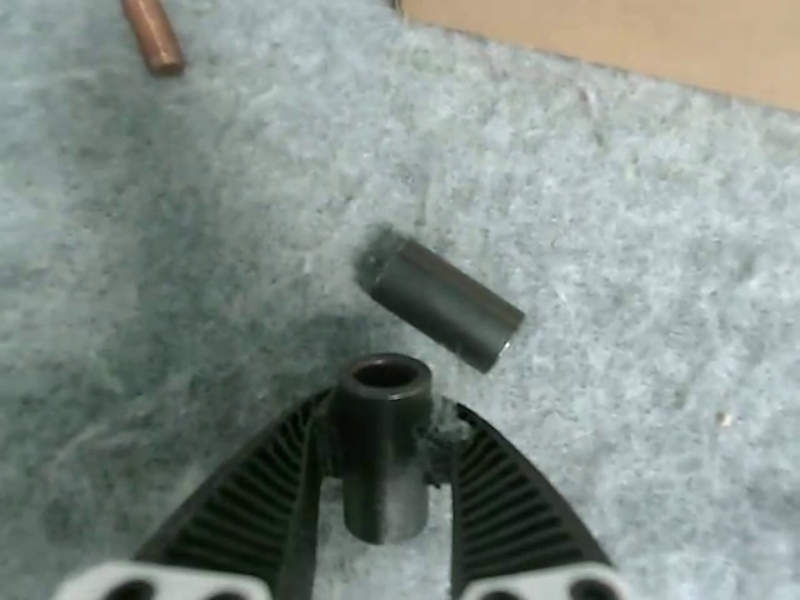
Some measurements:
The physical width of the dark matte cylindrical metal sleeve @ 459,313 comes out to 0.016 meters.
The segment joining the cardboard box @ 734,46 and the dark matte cylindrical metal sleeve @ 459,313 has a length of 0.100 meters.
The physical length of the dark matte cylindrical metal sleeve @ 459,313 comes to roughly 0.033 meters.
